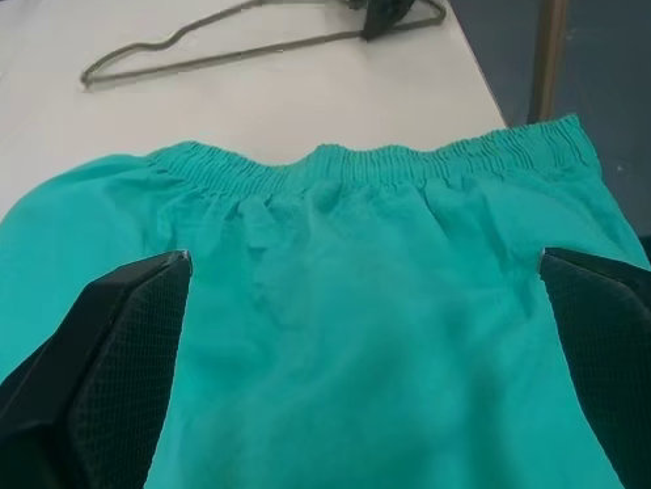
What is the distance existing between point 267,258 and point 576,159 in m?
0.151

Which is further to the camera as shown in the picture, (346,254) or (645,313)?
(346,254)

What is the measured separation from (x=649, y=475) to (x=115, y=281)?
0.083 meters

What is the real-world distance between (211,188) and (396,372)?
14.6 centimetres

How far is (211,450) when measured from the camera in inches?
7.00

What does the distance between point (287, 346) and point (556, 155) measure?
154 millimetres

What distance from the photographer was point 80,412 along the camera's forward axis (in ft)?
0.201

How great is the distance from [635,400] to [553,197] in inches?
6.44

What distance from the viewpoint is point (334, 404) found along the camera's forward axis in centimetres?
15.8

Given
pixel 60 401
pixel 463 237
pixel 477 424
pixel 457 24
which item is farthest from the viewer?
pixel 457 24

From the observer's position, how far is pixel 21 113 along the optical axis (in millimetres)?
396

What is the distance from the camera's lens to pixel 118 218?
233 mm

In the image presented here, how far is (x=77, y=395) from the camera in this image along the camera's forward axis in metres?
0.062

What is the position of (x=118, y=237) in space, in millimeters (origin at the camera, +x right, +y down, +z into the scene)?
(-93, -3, 232)

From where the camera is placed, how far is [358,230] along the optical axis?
217 mm

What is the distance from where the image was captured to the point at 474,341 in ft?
0.567

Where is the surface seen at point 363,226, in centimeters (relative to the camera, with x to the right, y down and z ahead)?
(1.6, -0.8, 22.0)

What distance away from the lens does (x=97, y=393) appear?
0.065 metres

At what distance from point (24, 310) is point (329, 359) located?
15.8 cm

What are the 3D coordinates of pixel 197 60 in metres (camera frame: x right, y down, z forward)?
(-0.098, -0.141, 0.389)

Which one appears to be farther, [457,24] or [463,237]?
[457,24]

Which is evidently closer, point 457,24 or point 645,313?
point 645,313

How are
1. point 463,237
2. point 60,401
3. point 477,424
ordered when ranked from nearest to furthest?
point 60,401 → point 477,424 → point 463,237
